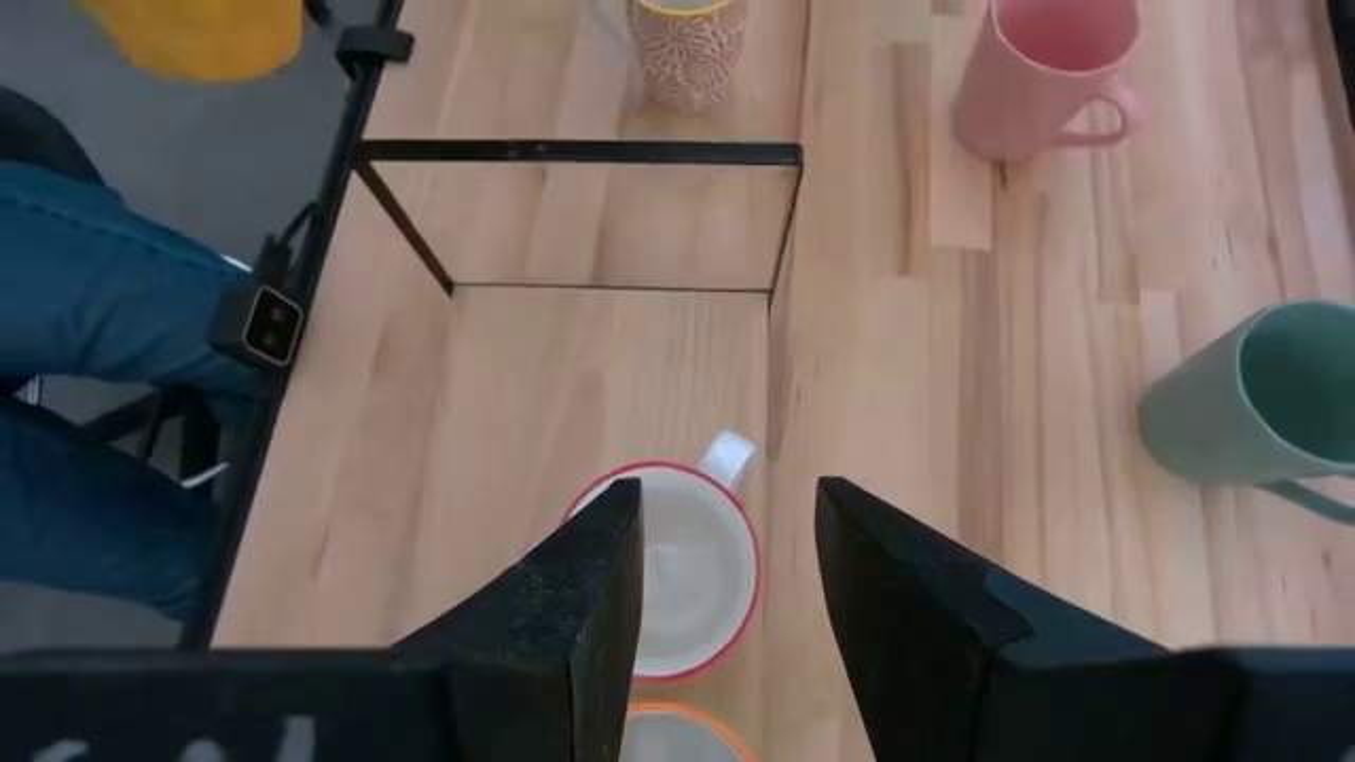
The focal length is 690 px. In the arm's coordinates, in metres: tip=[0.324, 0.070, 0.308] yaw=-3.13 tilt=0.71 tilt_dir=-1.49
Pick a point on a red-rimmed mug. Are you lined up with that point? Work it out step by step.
Red-rimmed mug: pixel (667, 570)
Spot straight below the gripper: (722, 580)
Error right in the picture ≈ -0.023 m
Error up in the picture ≈ 0.004 m
Picture right, in the arm's axes = (cos(yaw), sin(yaw)) = (cos(-3.13), sin(-3.13)) = (-1.000, -0.012)
Picture up, in the arm's axes = (-sin(yaw), cos(yaw)) = (0.012, -1.000)
Move = error right * picture right + error up * picture up = -0.023 * (-1.000, -0.012) + 0.004 * (0.012, -1.000) = (0.023, -0.004) m
Goal = tip + move = (0.324, 0.070) + (0.023, -0.004) = (0.347, 0.066) m
Length of the move = sqrt(0.023^2 + (-0.004)^2) = 0.023 m
Lined up (within 0.02 m)? 0.023 >= 0.02, so no
